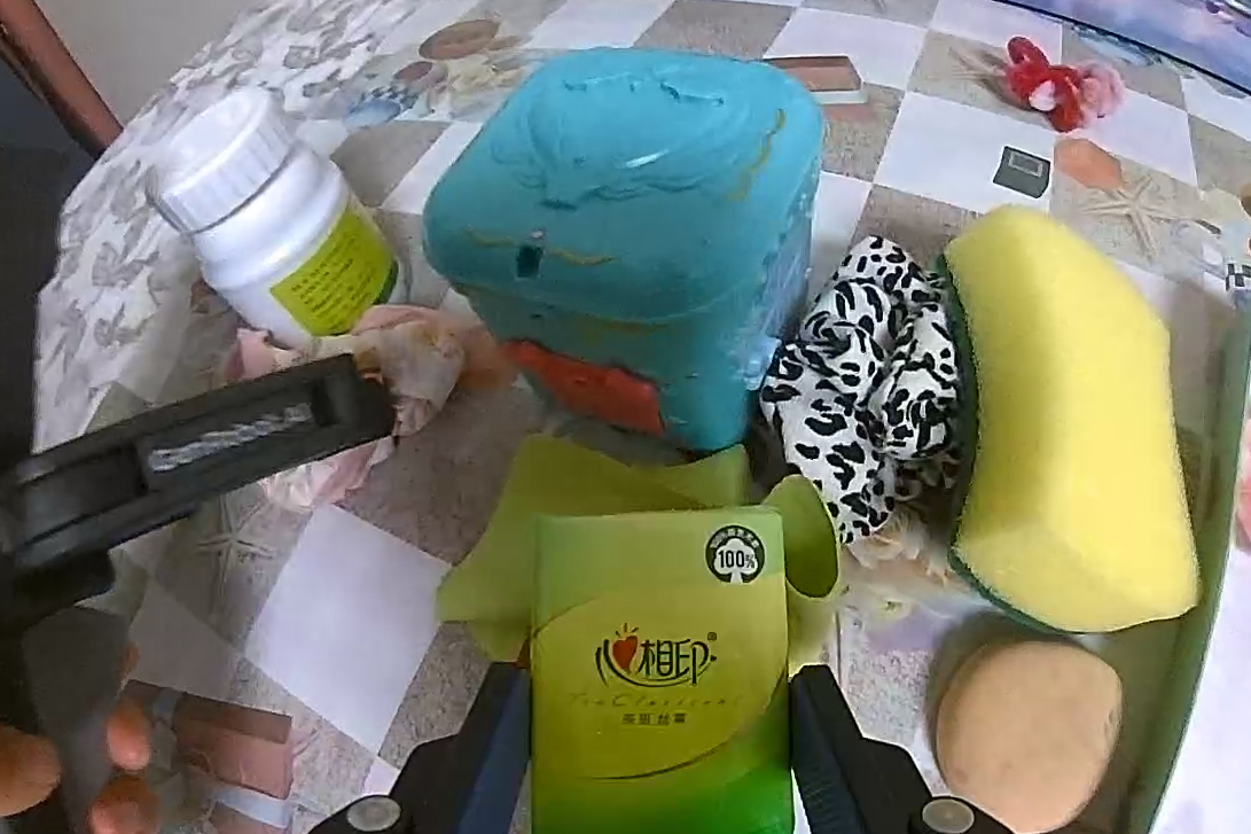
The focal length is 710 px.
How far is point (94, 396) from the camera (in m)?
0.284
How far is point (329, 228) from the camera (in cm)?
19.7
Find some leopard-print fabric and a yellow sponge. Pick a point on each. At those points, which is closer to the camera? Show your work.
Leopard-print fabric: at (858, 398), depth ≈ 16.4 cm
Yellow sponge: at (1074, 528), depth ≈ 11.9 cm
Comparison: 11.9 < 16.4
Answer: yellow sponge
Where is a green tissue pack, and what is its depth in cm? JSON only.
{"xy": [661, 730], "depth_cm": 11.2}
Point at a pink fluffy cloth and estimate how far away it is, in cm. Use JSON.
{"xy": [424, 352], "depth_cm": 21.3}
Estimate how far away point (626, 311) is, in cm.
13.1
